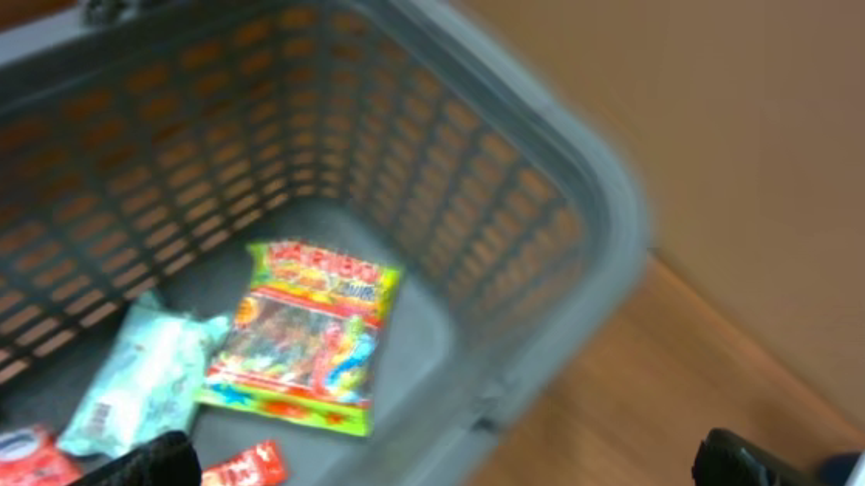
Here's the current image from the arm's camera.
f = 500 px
1. Tell me if the pale mint packet at pixel (136, 404) is on the left or right side of the fingertips as seen in the image. Format: JSON
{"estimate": "left"}
2. Should the gripper translate right or left in the image frame to decrease separation from the red packet at pixel (254, 471)? Format: JSON
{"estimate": "left"}
3. Advancing 10 centimeters: do the gripper fingertips pass the pale mint packet at pixel (136, 404)? Format: JSON
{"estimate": false}
